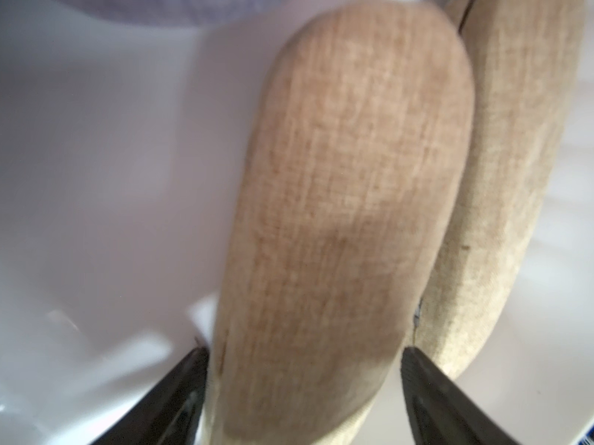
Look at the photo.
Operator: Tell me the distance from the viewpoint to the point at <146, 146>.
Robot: 64 millimeters
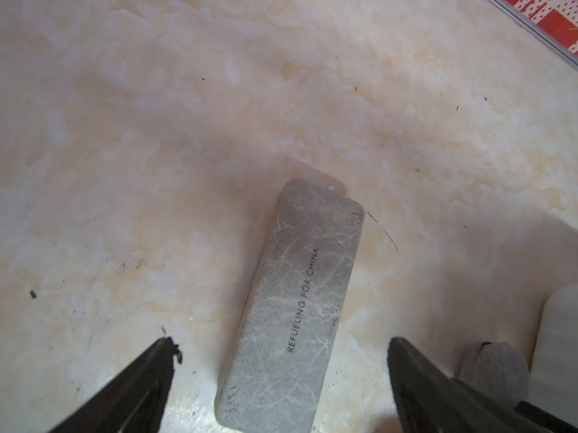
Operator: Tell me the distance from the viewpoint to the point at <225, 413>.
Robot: 146 millimeters
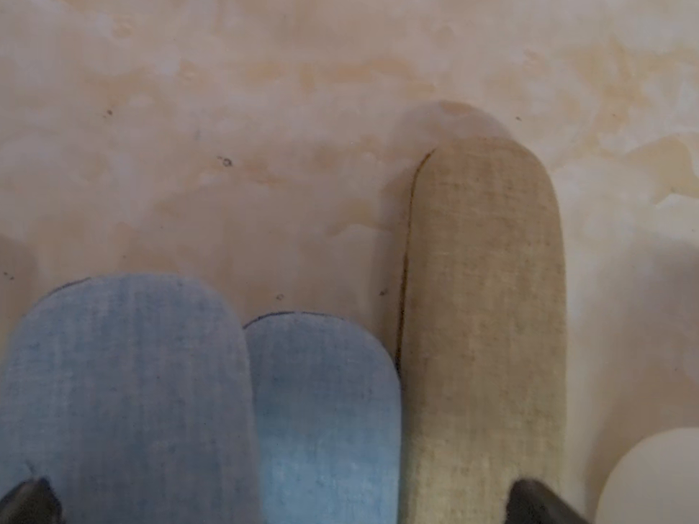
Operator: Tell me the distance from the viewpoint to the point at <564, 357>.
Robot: 179 millimeters
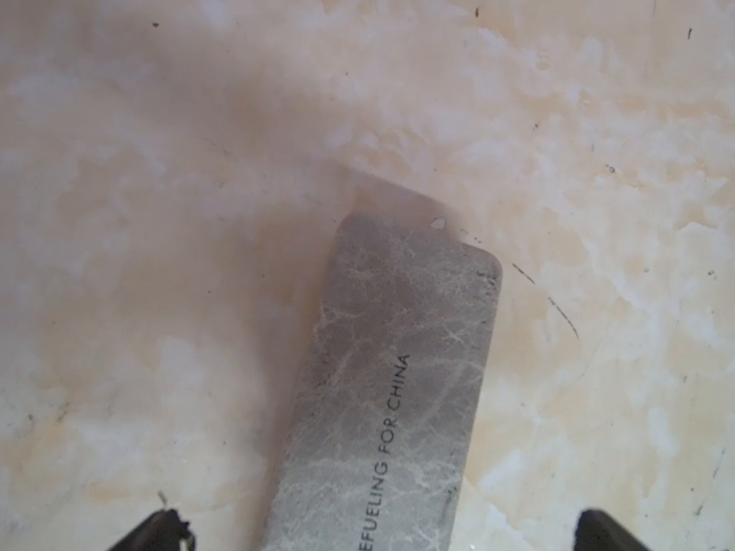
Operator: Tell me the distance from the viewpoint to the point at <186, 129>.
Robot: 171 millimeters
